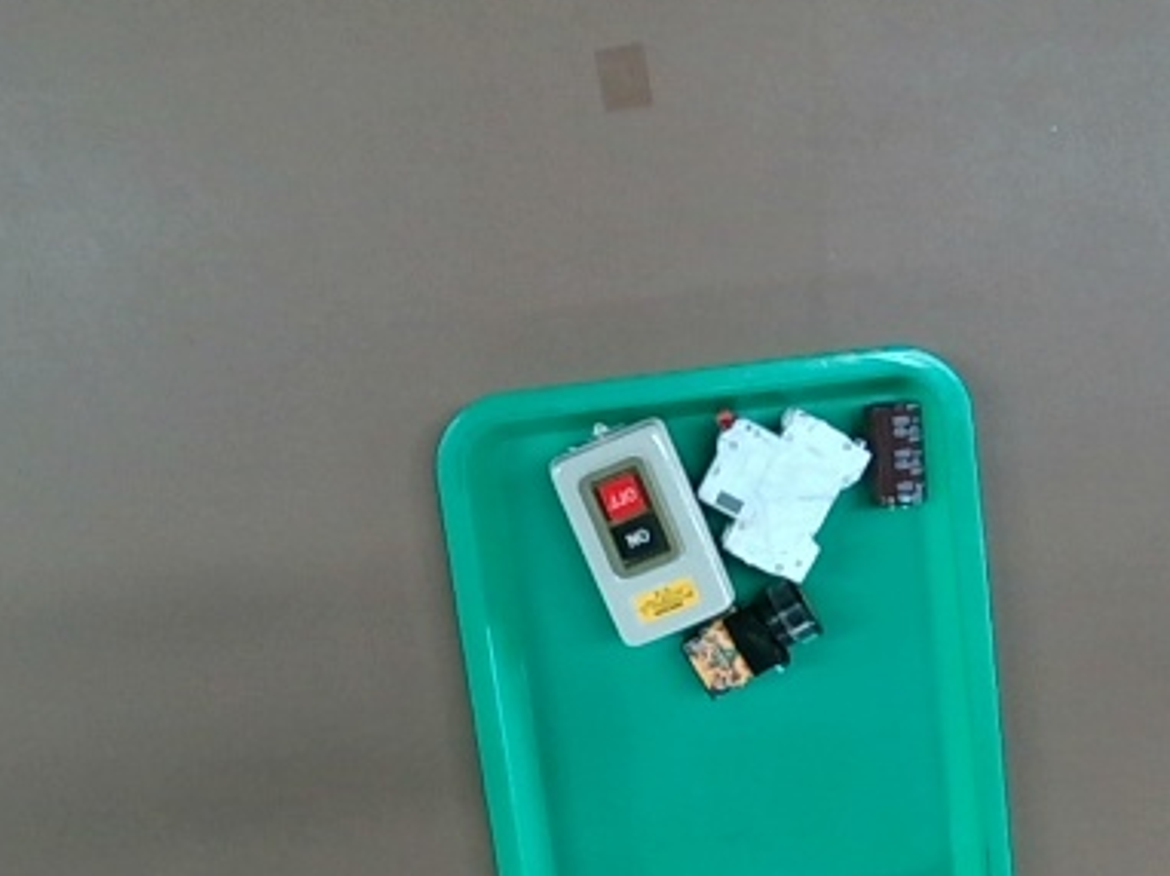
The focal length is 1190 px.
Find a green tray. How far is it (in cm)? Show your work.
Location: (788, 837)
Endpoints: (477, 716), (993, 653)
Size in pixels = sqrt((993 - 477)**2 + (716 - 653)**2) = 520 px
Real size ~ 26.2 cm
Depth = focal length * real size / size in pixels = 1190 * 26.2 / 520 = 60.0 cm
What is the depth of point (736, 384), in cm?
58.1
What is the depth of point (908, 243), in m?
0.594
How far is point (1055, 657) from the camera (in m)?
0.629
